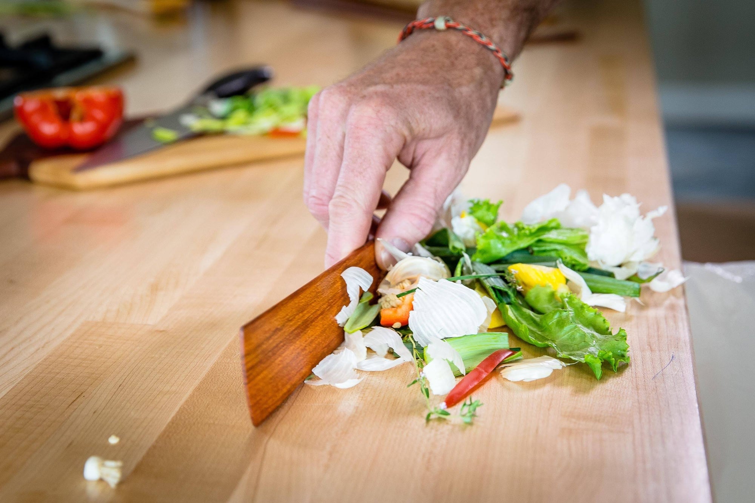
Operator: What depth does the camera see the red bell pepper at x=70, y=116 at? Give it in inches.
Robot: 42.3
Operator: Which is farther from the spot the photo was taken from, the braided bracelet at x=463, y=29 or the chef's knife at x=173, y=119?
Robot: chef's knife
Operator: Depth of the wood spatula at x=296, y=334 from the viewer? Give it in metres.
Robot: 0.643
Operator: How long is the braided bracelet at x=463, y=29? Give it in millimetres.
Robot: 81
